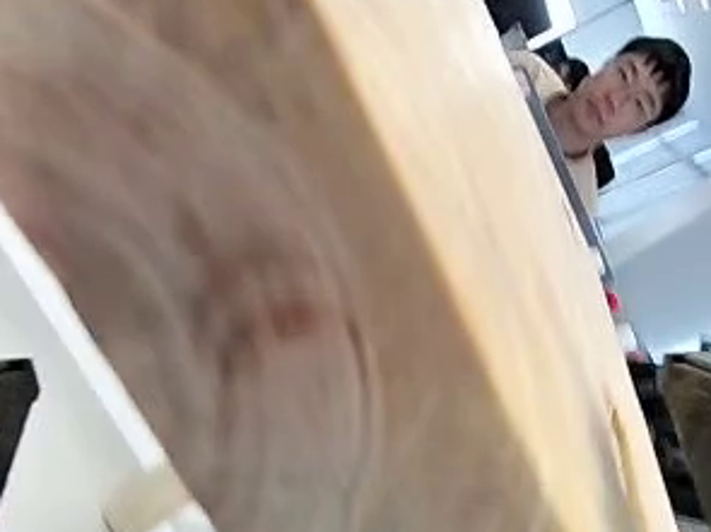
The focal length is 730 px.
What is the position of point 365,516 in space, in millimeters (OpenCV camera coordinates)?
(1, 22, 63)

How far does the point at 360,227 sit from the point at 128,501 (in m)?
0.342

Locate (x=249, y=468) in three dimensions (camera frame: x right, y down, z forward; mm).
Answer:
(-9, 18, 64)

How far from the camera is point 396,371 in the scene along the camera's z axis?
0.061m

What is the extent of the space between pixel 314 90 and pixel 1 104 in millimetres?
24

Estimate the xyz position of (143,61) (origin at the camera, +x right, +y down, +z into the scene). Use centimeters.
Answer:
(-1.6, -1.5, 5.8)

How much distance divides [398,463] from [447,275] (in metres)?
0.017

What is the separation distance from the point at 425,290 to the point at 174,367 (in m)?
0.022

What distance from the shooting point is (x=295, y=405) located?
0.204 feet

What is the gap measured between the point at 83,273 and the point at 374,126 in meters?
0.027

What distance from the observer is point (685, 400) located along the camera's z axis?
9.3cm

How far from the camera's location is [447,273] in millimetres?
60

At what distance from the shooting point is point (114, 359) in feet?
0.205

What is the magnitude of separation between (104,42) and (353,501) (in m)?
0.042

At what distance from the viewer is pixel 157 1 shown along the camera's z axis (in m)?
0.057

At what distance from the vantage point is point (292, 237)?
2.35 inches

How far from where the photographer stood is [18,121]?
6.0cm

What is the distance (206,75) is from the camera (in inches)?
2.28
